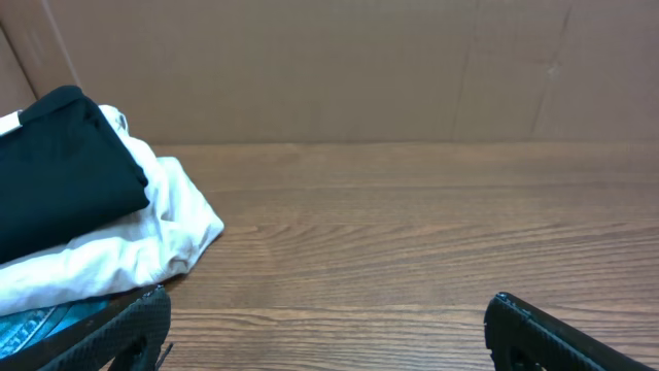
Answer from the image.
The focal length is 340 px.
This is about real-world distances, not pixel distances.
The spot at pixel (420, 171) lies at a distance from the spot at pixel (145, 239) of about 38.5 cm.
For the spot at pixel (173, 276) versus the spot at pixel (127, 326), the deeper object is the spot at pixel (173, 276).
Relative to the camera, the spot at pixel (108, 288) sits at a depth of 28.0 cm.
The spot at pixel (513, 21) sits 51.5 cm from the camera.
